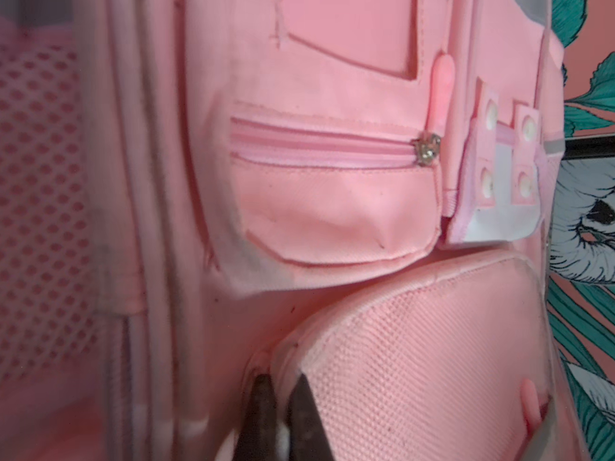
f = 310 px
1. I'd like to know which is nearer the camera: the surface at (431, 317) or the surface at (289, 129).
The surface at (289, 129)
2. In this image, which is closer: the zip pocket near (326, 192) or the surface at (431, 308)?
The zip pocket near (326, 192)
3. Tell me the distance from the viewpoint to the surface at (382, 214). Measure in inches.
4.6 in
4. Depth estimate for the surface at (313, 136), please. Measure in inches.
3.4 in
